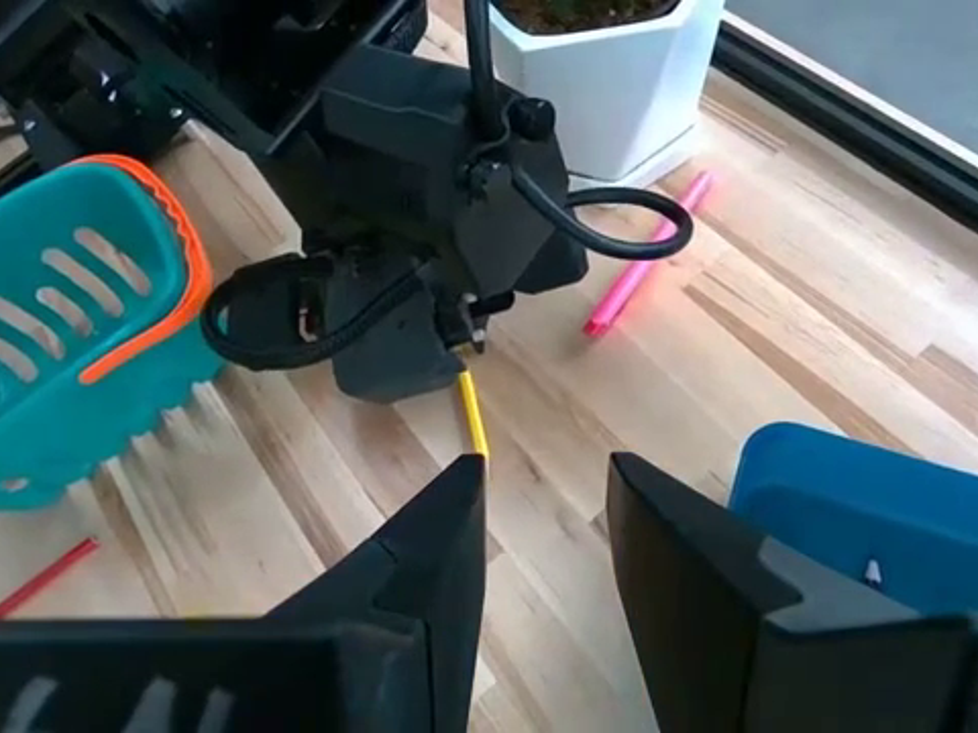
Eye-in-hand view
- the pale pink stick left-right relation to gripper: right
- forward reach from the jaw tips to the pale pink stick (centimeters): 29.5
